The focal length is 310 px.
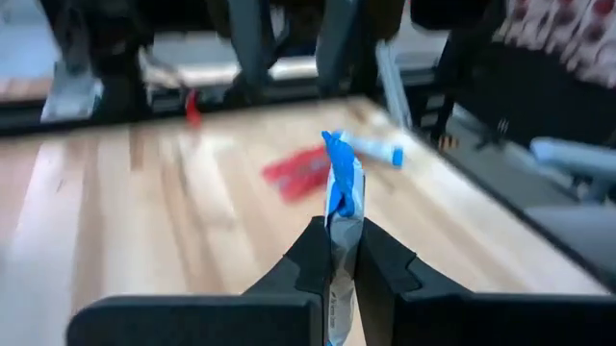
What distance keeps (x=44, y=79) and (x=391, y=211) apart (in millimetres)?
517

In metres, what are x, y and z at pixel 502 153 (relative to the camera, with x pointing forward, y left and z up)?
(2.146, -1.332, 0.158)

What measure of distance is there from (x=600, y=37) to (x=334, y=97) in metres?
1.889

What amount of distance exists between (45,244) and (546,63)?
7.854 ft

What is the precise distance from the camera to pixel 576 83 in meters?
1.716

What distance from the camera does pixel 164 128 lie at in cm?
39.6

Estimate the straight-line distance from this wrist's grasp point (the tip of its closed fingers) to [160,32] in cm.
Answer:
15.5

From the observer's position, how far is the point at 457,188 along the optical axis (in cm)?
36.4

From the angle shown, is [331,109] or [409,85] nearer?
[331,109]

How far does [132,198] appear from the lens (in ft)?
0.974

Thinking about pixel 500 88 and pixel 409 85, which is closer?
pixel 409 85

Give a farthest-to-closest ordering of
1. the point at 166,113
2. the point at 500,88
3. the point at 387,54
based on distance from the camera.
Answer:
the point at 500,88 → the point at 387,54 → the point at 166,113

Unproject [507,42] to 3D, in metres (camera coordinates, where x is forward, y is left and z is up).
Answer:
(2.059, -1.314, 0.891)

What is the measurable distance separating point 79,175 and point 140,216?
9.4 cm

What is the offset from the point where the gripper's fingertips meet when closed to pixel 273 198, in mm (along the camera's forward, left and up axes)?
(209, 48, -4)

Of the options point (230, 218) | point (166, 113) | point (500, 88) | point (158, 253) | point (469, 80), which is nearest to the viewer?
point (158, 253)

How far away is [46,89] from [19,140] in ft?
0.354

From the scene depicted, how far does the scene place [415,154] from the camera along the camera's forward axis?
41.3 cm

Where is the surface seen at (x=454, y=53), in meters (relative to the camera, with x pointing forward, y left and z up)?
(0.610, -0.284, 0.242)

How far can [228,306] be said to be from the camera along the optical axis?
35 millimetres

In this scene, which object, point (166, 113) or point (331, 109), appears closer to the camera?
point (166, 113)

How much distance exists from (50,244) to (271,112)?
0.300m

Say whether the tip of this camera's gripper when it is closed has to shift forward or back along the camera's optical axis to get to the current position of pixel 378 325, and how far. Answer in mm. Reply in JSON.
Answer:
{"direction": "back", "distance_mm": 44}

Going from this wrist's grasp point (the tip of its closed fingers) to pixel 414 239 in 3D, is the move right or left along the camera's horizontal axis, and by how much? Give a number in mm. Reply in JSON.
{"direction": "right", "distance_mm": 88}

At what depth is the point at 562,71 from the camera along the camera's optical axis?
177.0cm

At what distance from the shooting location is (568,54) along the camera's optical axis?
5.681 feet

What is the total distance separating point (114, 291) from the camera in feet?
0.735
